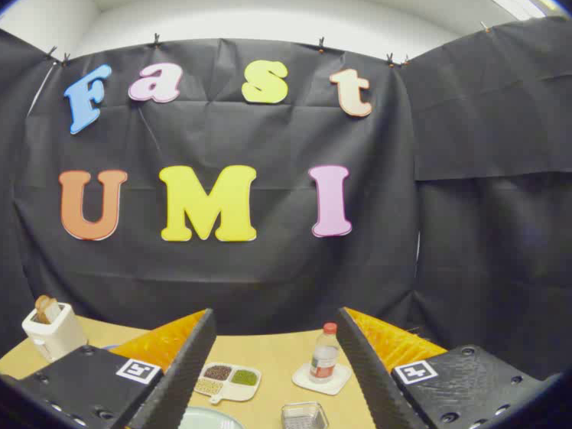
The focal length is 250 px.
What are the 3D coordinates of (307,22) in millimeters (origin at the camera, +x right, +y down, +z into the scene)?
(119, -1173, 912)

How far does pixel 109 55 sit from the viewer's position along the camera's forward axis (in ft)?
2.205

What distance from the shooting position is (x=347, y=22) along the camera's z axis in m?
0.924

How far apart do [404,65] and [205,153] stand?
3.449ft

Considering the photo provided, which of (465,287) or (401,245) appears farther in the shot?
(401,245)

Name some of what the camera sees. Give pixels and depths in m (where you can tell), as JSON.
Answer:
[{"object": "light wooden table", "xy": [279, 359], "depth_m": 0.600}, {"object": "white divided dish", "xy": [228, 381], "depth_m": 0.465}, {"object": "white square coaster", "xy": [318, 381], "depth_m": 0.457}, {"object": "white toaster", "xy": [54, 329]}]

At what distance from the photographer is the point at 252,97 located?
873 millimetres

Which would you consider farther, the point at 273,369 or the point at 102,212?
the point at 102,212

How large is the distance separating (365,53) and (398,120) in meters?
0.489

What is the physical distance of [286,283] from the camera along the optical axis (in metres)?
0.874

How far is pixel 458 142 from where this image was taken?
714mm

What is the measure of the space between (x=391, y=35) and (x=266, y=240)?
4.842 ft

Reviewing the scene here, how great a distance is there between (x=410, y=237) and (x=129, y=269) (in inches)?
43.28

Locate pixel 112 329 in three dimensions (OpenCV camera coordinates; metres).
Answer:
(-0.599, 0.471, 0.593)

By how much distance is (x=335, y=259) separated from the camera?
0.928 meters

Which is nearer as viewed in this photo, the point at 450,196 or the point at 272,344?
the point at 272,344

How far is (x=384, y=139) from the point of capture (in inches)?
37.37

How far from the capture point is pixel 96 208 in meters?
0.704
